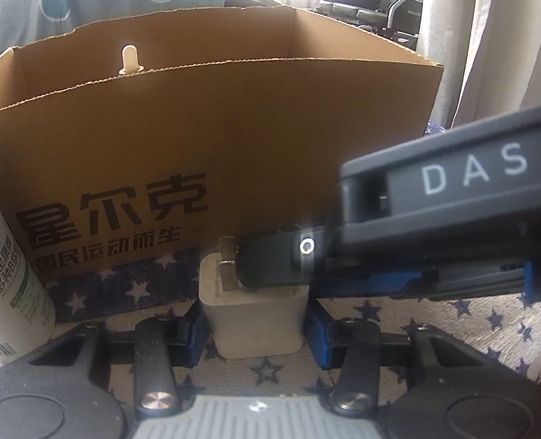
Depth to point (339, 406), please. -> 6.0 centimeters
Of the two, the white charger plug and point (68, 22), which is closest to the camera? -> The white charger plug
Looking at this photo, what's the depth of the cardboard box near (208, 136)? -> 16.2 centimeters
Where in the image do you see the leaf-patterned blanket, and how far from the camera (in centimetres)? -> Not in this picture
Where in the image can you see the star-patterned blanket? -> (433, 314)
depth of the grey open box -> No grey open box in this image
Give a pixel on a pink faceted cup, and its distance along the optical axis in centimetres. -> Can't see any pink faceted cup
